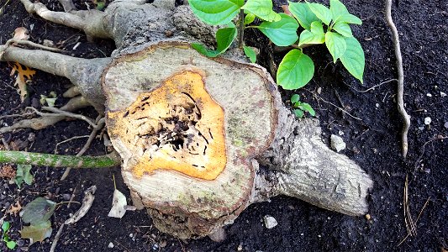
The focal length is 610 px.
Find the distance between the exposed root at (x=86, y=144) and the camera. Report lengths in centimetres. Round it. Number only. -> 121
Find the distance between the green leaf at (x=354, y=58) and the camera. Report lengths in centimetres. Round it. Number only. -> 105
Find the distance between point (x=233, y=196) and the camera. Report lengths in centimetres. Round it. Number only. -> 91
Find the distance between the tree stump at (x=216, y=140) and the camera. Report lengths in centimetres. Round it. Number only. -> 92
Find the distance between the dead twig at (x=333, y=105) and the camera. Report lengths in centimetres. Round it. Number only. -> 113
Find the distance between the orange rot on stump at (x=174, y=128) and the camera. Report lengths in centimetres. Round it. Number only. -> 93
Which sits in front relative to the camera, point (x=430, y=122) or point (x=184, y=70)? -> point (x=184, y=70)
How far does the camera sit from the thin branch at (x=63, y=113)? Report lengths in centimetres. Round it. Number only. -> 122
